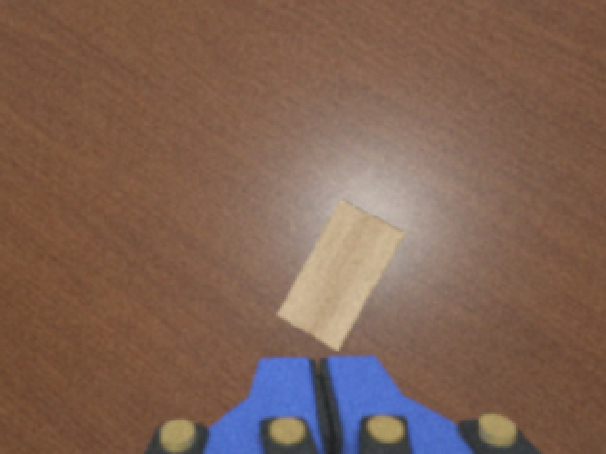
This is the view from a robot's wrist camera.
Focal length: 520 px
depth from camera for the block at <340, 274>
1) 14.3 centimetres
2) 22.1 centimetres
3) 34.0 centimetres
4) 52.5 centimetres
2
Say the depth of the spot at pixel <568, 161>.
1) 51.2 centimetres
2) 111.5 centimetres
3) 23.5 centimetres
3
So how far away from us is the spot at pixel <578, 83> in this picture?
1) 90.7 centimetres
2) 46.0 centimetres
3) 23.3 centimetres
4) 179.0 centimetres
3
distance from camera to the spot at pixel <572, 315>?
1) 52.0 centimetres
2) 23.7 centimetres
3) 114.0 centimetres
2
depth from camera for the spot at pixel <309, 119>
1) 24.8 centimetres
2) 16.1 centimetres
1
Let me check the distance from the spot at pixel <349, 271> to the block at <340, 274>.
0.4 centimetres
